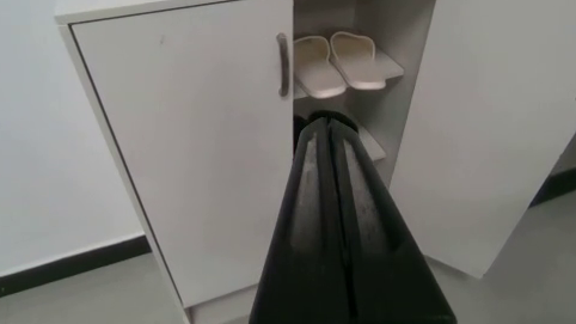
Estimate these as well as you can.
Ranking point (203, 105) and point (369, 32) by depth, the farther comes out as point (369, 32).
Point (369, 32) and point (491, 305) are seven hundred seventy-five millimetres apart.
Along the camera's viewing axis, point (491, 305) is one thousand twenty-six millimetres out.
